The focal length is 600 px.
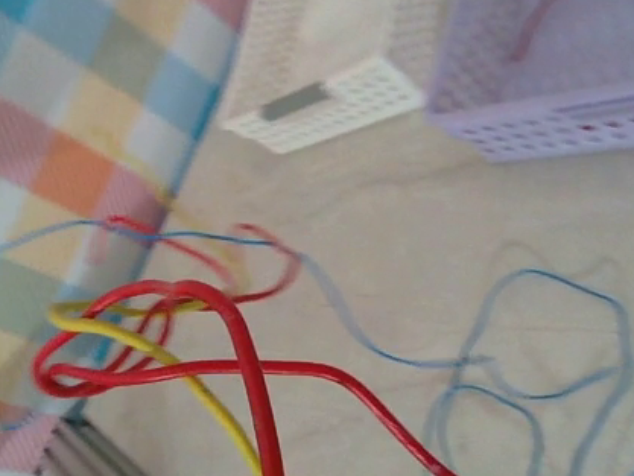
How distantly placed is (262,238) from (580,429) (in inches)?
14.65

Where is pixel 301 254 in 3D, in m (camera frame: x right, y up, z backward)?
(-0.015, -0.017, -0.582)

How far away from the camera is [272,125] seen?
0.607 meters

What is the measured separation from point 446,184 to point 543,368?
6.92 inches

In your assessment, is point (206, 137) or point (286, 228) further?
point (206, 137)

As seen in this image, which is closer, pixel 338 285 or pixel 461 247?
pixel 461 247

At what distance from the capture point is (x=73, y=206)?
76.5 cm

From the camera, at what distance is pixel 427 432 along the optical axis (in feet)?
1.364

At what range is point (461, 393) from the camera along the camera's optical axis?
0.412m

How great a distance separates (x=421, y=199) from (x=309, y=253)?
12.4 cm

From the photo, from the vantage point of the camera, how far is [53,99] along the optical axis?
73.8 centimetres

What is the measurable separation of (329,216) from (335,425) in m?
0.201

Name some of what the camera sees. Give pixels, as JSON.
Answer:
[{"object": "yellow cable", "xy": [209, 399]}, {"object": "red cable", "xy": [254, 376]}]

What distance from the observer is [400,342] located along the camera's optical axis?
464mm

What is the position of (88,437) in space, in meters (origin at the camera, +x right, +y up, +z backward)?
(-0.284, -0.247, -0.706)

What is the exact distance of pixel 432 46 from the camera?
55.8cm

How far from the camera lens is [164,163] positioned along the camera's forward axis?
2.795 feet

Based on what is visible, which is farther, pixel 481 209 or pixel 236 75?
pixel 236 75
